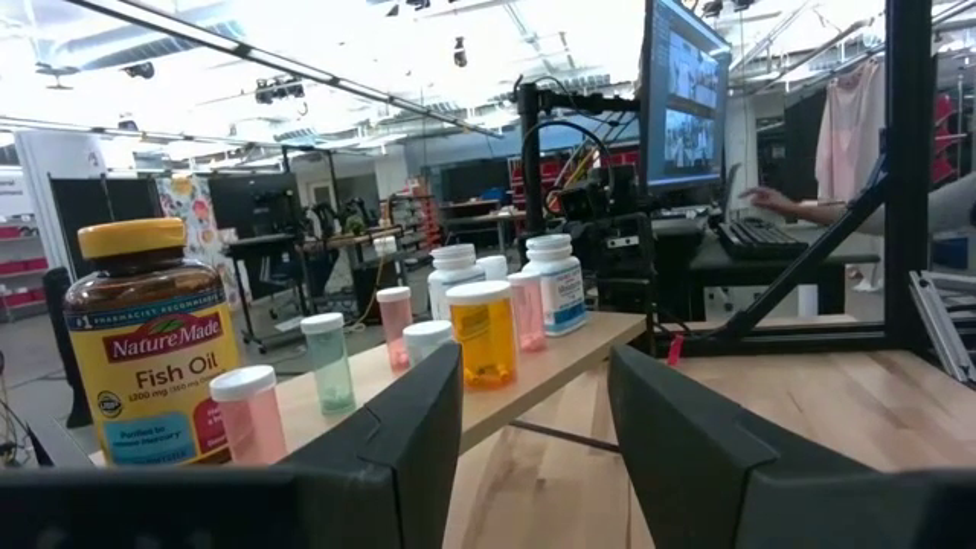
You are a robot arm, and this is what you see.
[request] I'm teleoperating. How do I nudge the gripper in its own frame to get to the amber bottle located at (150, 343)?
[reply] Left by 188 mm, then down by 63 mm, then forward by 130 mm
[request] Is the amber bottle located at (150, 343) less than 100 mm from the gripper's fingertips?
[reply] No
